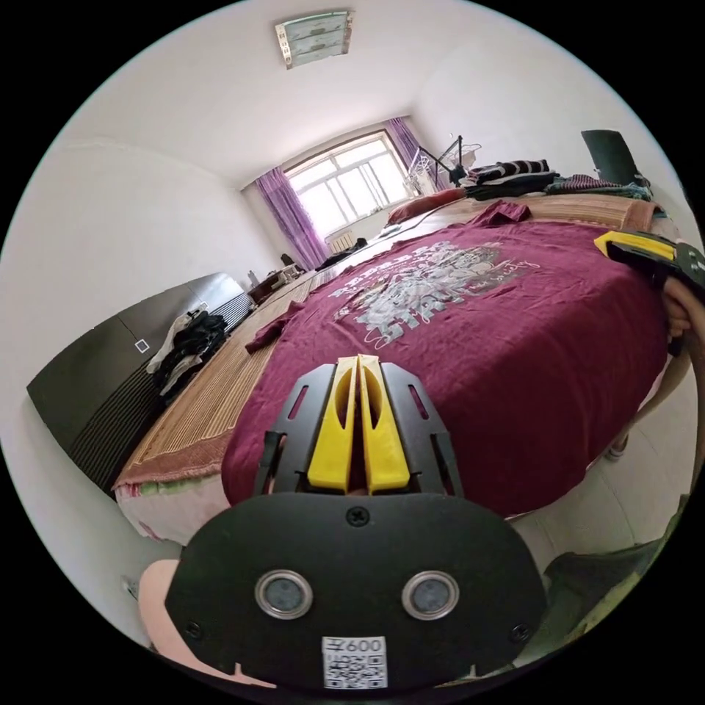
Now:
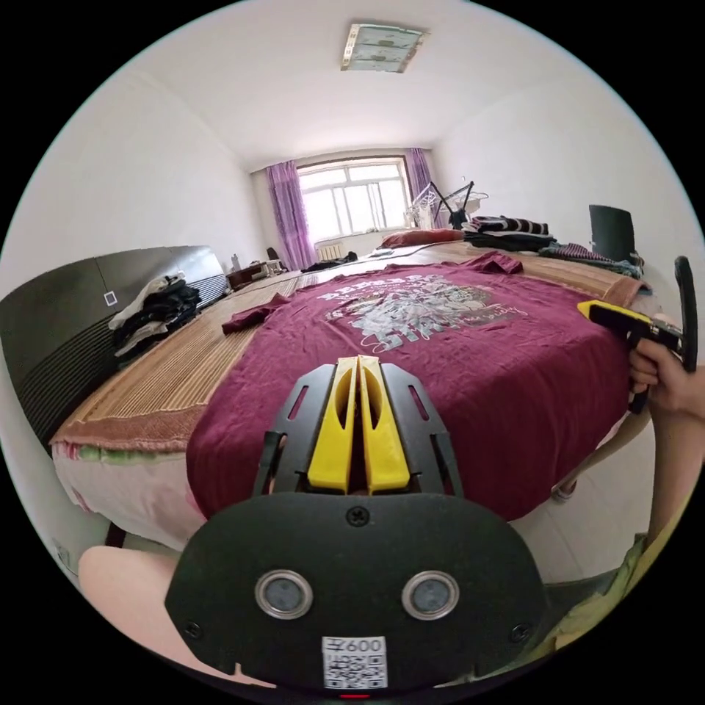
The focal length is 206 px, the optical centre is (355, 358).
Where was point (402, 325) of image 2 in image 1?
[403, 311]
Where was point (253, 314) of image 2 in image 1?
[271, 329]
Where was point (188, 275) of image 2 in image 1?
[210, 304]
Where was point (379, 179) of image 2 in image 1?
[368, 158]
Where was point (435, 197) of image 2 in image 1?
[428, 160]
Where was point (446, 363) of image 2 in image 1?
[445, 349]
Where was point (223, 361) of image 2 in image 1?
[249, 382]
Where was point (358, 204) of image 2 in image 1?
[355, 188]
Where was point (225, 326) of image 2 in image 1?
[247, 346]
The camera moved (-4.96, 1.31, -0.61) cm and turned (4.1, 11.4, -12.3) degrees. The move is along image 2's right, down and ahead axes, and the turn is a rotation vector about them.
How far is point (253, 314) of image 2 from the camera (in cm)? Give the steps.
In image 1: (271, 329)
Lens distortion: too large to triangulate
Depth by eye ≈ 49.0 cm
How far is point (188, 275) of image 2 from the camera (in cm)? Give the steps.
In image 1: (210, 304)
Lens distortion: too large to triangulate
Depth by eye ≈ 149.3 cm
